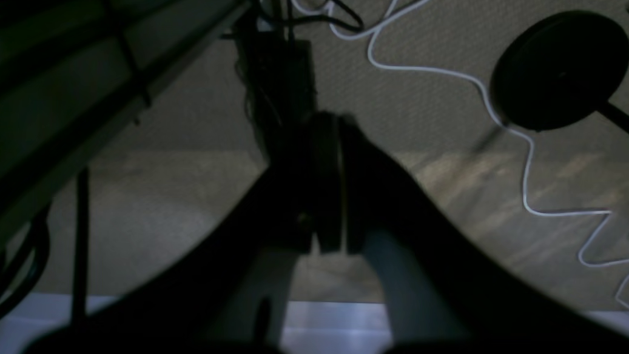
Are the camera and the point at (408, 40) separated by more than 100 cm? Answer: no
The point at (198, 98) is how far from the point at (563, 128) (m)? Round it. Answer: 0.56 m
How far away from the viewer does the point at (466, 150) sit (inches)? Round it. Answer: 21 in
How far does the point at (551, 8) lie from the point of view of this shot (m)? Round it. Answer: 0.40 m
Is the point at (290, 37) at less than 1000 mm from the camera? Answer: yes
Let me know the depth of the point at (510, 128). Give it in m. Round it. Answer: 0.50 m
